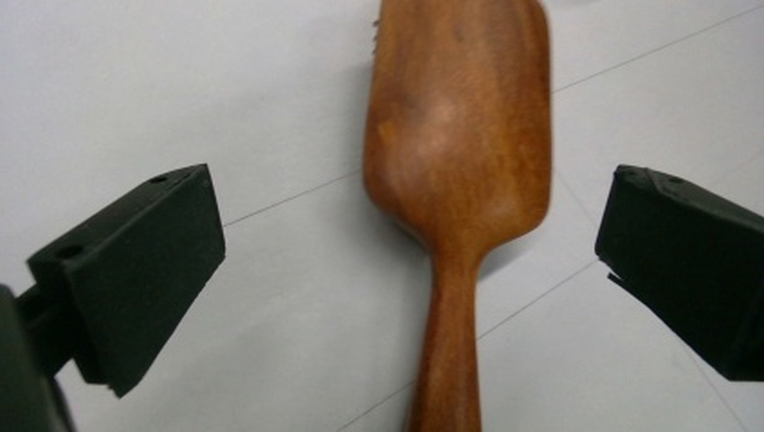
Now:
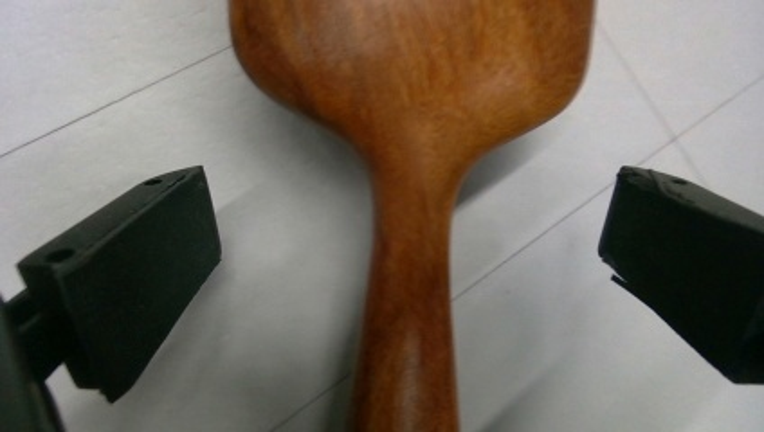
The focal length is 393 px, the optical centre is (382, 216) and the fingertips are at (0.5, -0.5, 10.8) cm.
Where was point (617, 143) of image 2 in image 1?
[576, 248]
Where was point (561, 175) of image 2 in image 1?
[541, 267]
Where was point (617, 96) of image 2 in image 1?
[573, 220]
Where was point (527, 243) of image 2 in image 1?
[519, 309]
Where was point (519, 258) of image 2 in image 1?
[516, 318]
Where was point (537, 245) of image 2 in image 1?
[526, 311]
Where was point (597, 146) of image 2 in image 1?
[563, 249]
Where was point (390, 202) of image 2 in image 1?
[443, 270]
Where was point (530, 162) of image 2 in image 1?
[521, 257]
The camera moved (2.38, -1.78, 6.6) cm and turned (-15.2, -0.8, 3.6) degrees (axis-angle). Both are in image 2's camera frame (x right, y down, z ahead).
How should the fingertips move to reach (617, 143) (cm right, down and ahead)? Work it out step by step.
Same point in image 1: (576, 248)
Lens distortion: small
Corrected for the turn = (576, 248) rotated by (15.2, 0.8, -3.6) degrees = (585, 130)
Parallax in x = 585 - 617 = -32 px
Pixels from centre = 585 - 382 = 203 px
Depth = (focal length · move right - pixels from centre · move ahead) / parallax = (393 · 2.38 - 203 · 6.6) / (-32) = (935.34 - 1339.8) / (-32) = -404.46 / (-32) = 12.6 cm
Right of the camera = (x - centre x) · depth / focal length = (617 - 382) · 12.6 / 393 = 7.5 cm
Down from the camera = (y - centre y) · depth / focal length = (143 - 216) · 12.6 / 393 = -2.3 cm
Offset = (right, down, depth) - fingertips = (7.5, -2.3, 12.6) - (0.5, -0.5, 10.8) = (7.0, -1.8, 1.8) cm
Between the fingers? no
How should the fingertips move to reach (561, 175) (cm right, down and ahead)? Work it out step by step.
Same point in image 1: (541, 267)
Lens distortion: small
Corrected for the turn = (541, 267) rotated by (15.2, 0.8, -3.6) degrees = (548, 152)
Parallax in y = 152 - 175 = -23 px
Pixels from centre = 152 - 216 = -64 px
Depth = (focal length · move down - pixels from centre · move ahead) / parallax = (393 · (-1.78) - (-64) · 6.6) / (-23) = (-699.54 - (-422.4)) / (-23) = -277.14 / (-23) = 12.0 cm
Right of the camera = (x - centre x) · depth / focal length = (561 - 382) · 12.0 / 393 = 5.5 cm
Down from the camera = (y - centre y) · depth / focal length = (175 - 216) · 12.0 / 393 = -1.3 cm
Offset = (right, down, depth) - fingertips = (5.5, -1.3, 12.0) - (0.5, -0.5, 10.8) = (5.0, -0.8, 1.2) cm
Between the fingers? no
